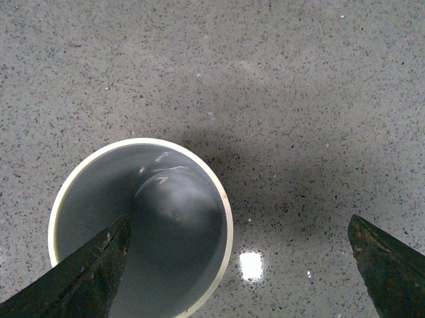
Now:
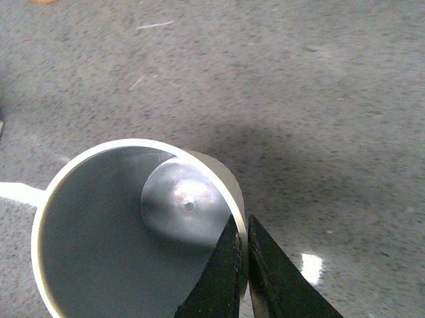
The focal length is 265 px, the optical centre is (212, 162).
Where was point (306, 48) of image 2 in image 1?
[67, 43]
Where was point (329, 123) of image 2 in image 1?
[95, 112]
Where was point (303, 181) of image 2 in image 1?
hidden
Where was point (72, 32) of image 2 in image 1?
out of view
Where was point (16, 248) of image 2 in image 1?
out of view
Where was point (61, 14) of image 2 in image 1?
out of view
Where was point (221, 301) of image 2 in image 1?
on the gripper
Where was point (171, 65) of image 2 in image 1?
out of view
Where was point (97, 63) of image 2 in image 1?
out of view
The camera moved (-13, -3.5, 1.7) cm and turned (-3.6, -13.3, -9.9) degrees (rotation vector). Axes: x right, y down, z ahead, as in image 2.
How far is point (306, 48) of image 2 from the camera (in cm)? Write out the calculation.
Match in image 1: (67, 43)
Lens distortion: small
Corrected for the turn = (67, 43) rotated by (3.6, 13.3, 9.9) degrees = (158, 16)
Disparity in x = 158 - 306 = -148 px
Pixels from centre = 158 - 212 = -54 px
Depth = (focal length × move right - pixels from centre × move ahead) / disparity = (265 × (-13) - (-54) × 1.7) / (-148) = (-3445 - (-91.8)) / (-148) = -3353.2 / (-148) = 22.7 cm
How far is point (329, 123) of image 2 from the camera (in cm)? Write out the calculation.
Match in image 1: (95, 112)
Lens distortion: small
Corrected for the turn = (95, 112) rotated by (3.6, 13.3, 9.9) degrees = (172, 85)
Disparity in x = 172 - 329 = -157 px
Pixels from centre = 172 - 212 = -40 px
Depth = (focal length × move right - pixels from centre × move ahead) / disparity = (265 × (-13) - (-40) × 1.7) / (-157) = (-3445 - (-68)) / (-157) = -3377 / (-157) = 21.5 cm
